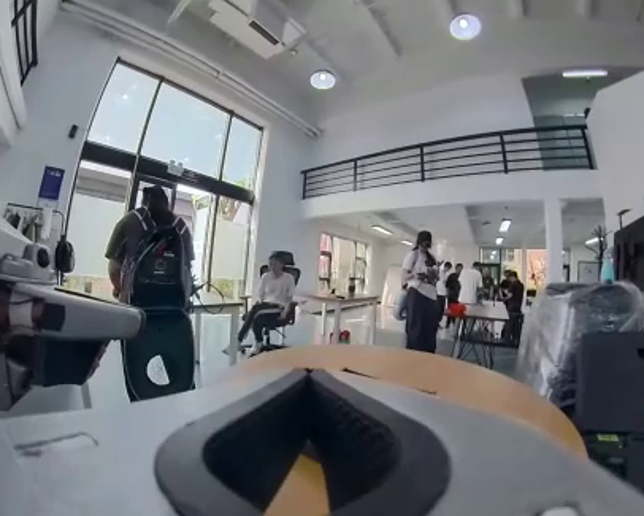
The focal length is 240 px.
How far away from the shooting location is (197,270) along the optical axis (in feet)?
12.716

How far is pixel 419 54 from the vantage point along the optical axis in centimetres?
383.2

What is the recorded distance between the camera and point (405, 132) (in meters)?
4.116

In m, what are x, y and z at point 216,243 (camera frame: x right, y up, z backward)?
(-1.915, 0.252, -4.103)

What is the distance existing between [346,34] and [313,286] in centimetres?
538.8

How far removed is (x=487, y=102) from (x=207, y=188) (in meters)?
5.198

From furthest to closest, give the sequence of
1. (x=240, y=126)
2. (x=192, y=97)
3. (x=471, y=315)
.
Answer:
(x=240, y=126) > (x=192, y=97) > (x=471, y=315)

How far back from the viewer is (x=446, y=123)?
12.087 feet

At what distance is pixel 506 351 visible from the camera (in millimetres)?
3039

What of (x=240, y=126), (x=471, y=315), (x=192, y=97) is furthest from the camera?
(x=240, y=126)

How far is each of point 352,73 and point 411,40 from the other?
1.396m

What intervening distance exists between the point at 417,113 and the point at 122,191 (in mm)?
5261

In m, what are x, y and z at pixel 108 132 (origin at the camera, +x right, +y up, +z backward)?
(-3.136, 1.831, -2.517)

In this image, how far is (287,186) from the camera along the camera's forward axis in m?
5.054

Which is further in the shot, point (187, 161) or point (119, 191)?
point (187, 161)

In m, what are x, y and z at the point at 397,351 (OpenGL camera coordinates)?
(0.314, -0.389, -0.944)

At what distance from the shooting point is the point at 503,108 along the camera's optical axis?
10.220 ft

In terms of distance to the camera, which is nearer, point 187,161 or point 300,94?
point 187,161

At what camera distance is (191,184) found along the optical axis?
3599 millimetres

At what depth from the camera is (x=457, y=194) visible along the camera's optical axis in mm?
3464

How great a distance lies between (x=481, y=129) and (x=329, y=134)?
3178mm

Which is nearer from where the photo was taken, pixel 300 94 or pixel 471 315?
pixel 471 315

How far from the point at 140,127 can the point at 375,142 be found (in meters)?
4.234
